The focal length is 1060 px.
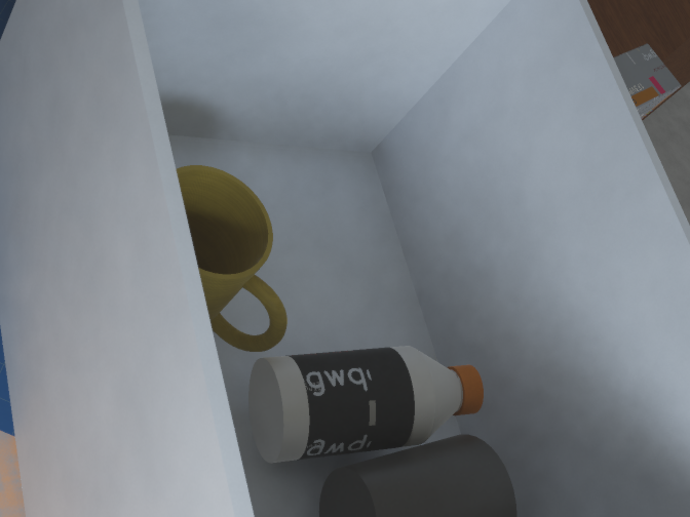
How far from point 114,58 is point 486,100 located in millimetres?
310

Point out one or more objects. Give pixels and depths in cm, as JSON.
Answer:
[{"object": "bottle", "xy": [354, 401], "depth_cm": 59.2}]

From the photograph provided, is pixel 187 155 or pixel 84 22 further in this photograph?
pixel 187 155

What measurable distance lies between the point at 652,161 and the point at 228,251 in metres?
0.246

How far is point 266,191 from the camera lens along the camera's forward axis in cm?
72.6

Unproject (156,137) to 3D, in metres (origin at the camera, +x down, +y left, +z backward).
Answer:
(-0.047, 0.073, -0.412)

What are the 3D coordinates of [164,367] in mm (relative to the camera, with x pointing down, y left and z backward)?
(41, 68, -398)

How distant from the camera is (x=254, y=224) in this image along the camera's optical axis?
60.7 centimetres

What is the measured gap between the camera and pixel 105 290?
0.450 metres

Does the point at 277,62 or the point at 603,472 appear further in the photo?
the point at 277,62

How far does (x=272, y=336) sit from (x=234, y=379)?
0.054 m

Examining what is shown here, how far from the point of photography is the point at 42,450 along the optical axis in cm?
51.6

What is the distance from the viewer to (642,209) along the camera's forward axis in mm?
584

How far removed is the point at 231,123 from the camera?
2.344ft

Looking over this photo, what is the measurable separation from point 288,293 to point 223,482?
339mm

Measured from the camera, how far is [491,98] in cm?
68.8

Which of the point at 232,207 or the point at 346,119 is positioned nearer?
the point at 232,207

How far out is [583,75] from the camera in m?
0.622
